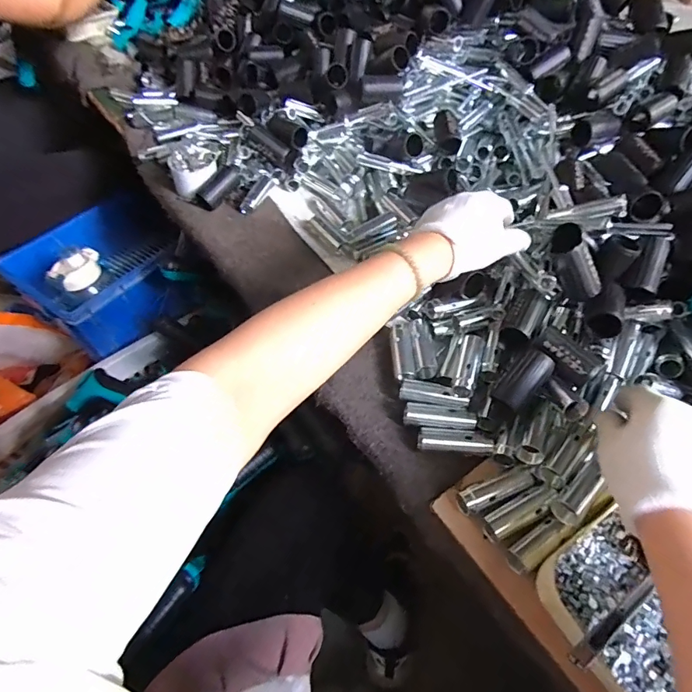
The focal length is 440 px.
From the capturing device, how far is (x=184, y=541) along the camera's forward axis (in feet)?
0.865

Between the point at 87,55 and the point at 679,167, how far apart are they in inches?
44.15

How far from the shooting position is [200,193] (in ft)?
2.013

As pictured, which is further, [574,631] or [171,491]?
[574,631]

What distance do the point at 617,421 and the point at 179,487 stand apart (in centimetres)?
32.6

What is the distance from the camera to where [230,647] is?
434 millimetres

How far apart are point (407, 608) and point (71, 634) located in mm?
738

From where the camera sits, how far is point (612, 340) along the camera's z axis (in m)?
0.449

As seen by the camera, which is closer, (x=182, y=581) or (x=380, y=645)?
(x=182, y=581)

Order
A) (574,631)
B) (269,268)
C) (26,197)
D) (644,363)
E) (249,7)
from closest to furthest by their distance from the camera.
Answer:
(574,631), (644,363), (269,268), (249,7), (26,197)

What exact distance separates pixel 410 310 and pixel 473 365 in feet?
0.372

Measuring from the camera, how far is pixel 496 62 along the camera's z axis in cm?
67.1

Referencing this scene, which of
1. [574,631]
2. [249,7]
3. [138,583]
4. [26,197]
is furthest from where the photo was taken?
[26,197]

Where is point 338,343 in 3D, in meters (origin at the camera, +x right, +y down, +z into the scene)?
(-0.006, -0.002, 0.342)

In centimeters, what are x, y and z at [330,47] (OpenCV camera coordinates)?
(-2.6, -48.1, 70.0)

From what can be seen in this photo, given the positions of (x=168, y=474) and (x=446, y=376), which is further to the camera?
(x=446, y=376)

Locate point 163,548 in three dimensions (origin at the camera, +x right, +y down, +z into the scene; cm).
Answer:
(-10.7, 11.8, 25.4)

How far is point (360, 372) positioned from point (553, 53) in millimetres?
554

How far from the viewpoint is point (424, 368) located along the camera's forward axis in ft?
1.544

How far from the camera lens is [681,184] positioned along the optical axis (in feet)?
1.661

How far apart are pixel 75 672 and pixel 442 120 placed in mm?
699

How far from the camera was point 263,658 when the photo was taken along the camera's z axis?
0.447 meters

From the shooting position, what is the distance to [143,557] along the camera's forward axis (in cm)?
24.5
